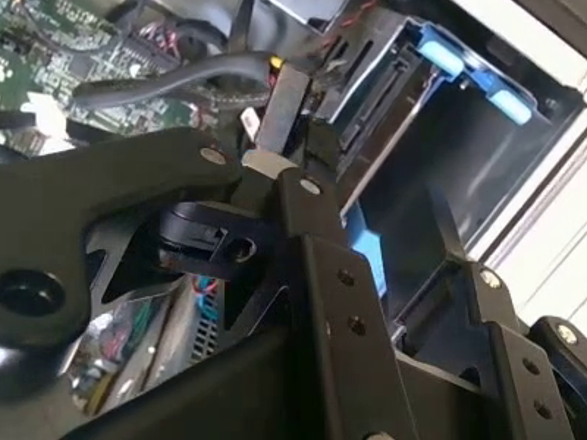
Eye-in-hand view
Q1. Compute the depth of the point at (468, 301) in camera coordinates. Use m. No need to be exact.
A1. 0.11 meters.

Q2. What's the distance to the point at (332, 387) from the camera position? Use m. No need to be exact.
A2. 0.07 meters.

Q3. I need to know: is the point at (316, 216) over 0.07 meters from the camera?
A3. Yes.

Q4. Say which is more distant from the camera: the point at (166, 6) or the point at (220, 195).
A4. The point at (166, 6).

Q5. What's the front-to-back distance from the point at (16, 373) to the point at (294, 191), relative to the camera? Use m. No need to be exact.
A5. 0.05 meters.

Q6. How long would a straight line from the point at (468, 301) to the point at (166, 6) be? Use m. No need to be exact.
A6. 0.27 meters.

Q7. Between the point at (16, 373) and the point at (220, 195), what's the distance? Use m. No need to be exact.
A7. 0.05 meters.

